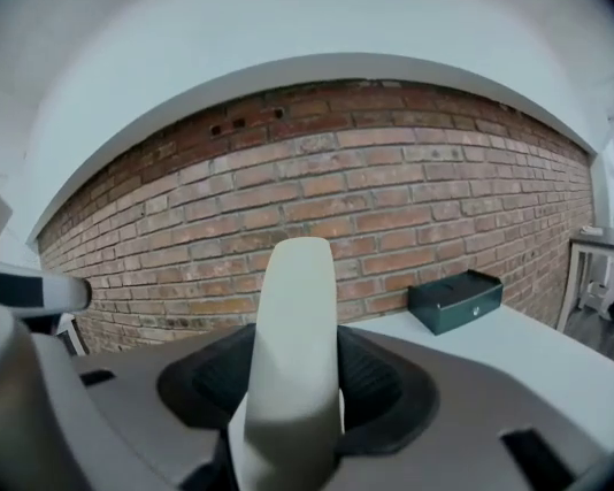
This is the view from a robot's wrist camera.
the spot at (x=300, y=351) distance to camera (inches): 3.2
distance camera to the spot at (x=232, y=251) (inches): 18.6
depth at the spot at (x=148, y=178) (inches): 17.7
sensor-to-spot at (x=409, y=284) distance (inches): 18.8
